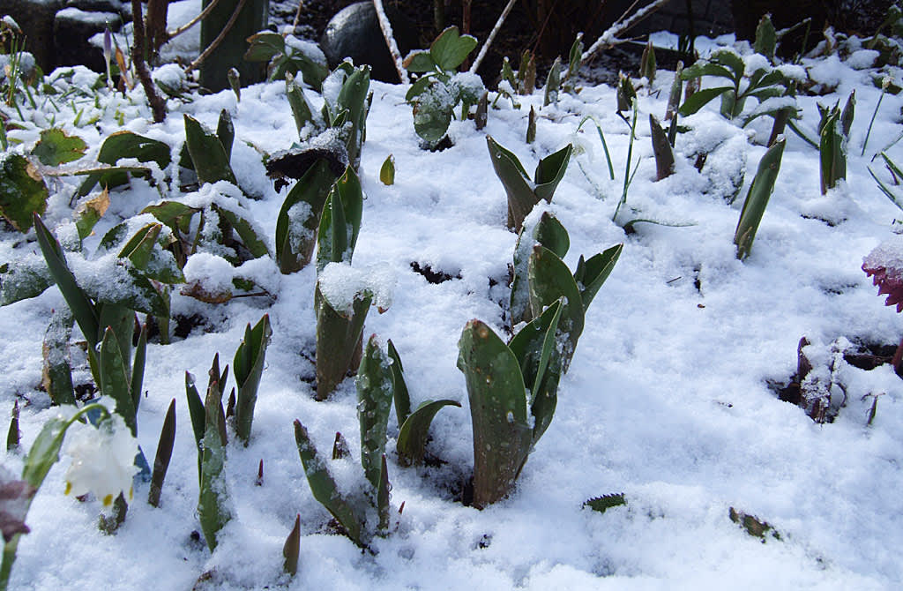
Seen from the camera, the point at 868,481 lies at a depth of 43.2 cm.
Seen from the camera, the clump of leaves at pixel 526,367 lies at a depth of 42.0 cm.
Seen from the camera, the white flower at pixel 101,459 lies at a depth of 28.5 cm.
Seen from the camera, the point at 477,210 lies at a depth of 62.1 cm.
Seen from the camera, the green leaf at pixel 494,412 lies at a depth of 39.4 cm.
Seen from the camera, the point at 376,278 lies at a depth of 42.9 cm.
